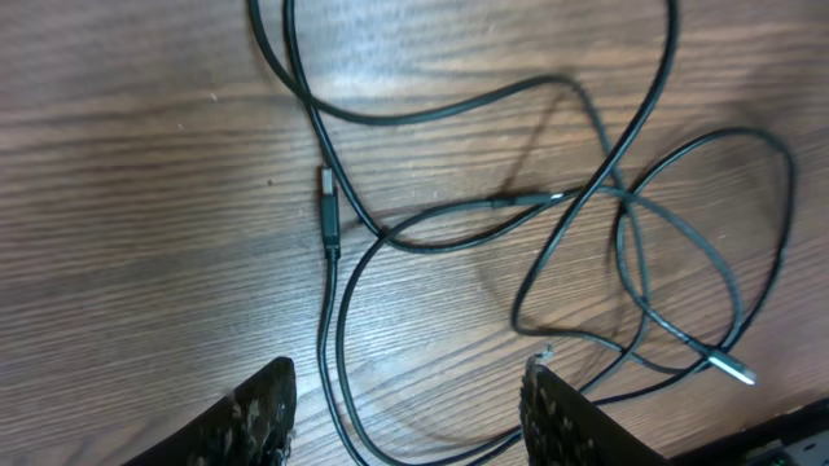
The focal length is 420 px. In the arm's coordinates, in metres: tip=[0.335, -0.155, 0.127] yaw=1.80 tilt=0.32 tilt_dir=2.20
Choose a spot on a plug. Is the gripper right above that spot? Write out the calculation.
Plug: pixel (329, 212)
Spot straight below the gripper: (339, 218)
Error right in the image ~ -0.004 m
Error up in the image ~ 0.003 m
Image right, in the arm's axes = (cos(yaw), sin(yaw)) = (cos(1.80), sin(1.80)) = (-0.227, 0.974)
Image up, in the arm's axes = (-sin(yaw), cos(yaw)) = (-0.974, -0.227)
Move = error right * image right + error up * image up = -0.004 * (-0.227, 0.974) + 0.003 * (-0.974, -0.227) = (-0.002, -0.005) m
New position = tip + move = (0.335, -0.155) + (-0.002, -0.005) = (0.333, -0.160) m
Distance to move = sqrt((-0.002)**2 + (-0.005)**2) = 0.005 m
Lined up (within 0.02 m)? 0.005 < 0.02, so yes
